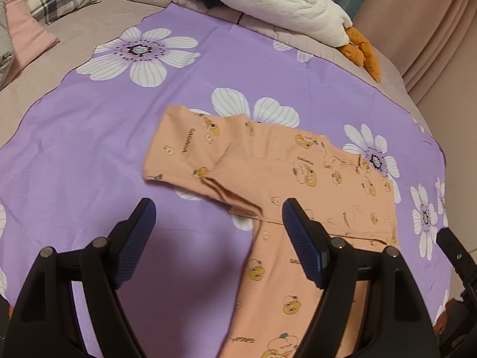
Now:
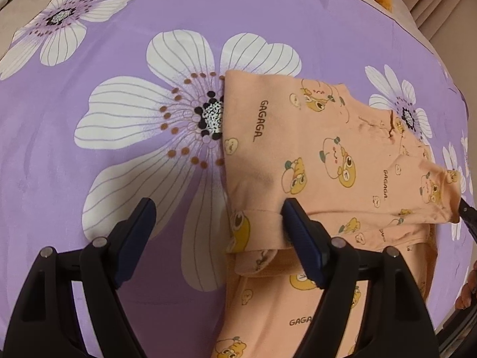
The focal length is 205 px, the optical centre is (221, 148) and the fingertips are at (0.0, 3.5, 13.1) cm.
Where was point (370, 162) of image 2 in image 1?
[339, 186]
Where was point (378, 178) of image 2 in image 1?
[345, 200]
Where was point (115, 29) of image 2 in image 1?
[190, 78]
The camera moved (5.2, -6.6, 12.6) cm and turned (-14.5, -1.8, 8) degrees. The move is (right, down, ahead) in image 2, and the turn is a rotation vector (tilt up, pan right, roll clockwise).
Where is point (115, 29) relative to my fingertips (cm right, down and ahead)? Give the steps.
Same point in image 1: (190, 78)
Lens distortion: too large to triangulate
Estimated depth ≈ 18.5 cm
Right of the camera ≈ -12.3 cm
Down from the camera ≈ -13.8 cm
Offset = (right, down, depth) − fingertips = (-12.3, -13.8, 18.5) − (0.0, 3.5, 13.1) = (-12.3, -17.3, 5.4) cm
Between the fingers? no
